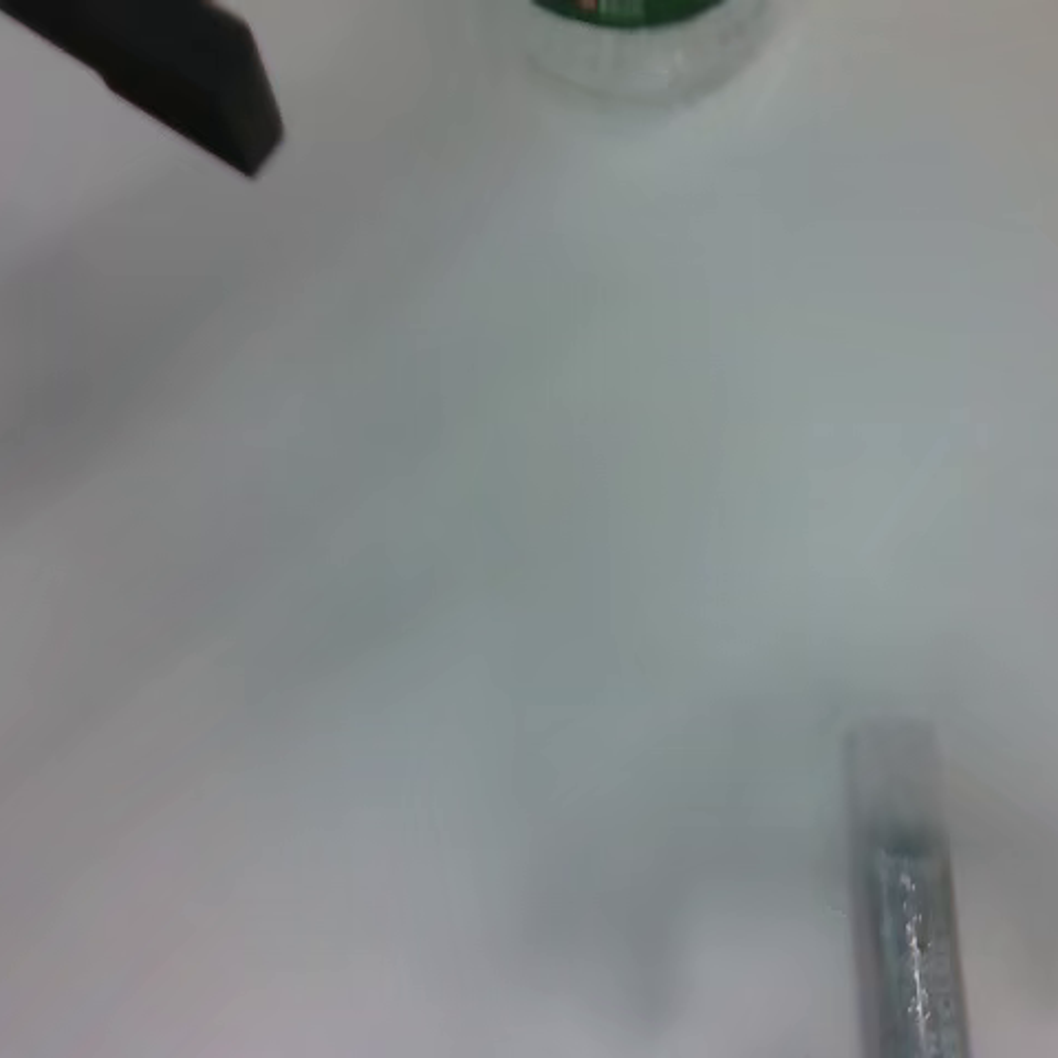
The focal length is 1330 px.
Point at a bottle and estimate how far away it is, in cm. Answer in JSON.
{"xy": [631, 49], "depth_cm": 24.3}
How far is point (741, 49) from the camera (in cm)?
25.8
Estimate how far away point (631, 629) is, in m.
0.236
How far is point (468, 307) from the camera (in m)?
0.250
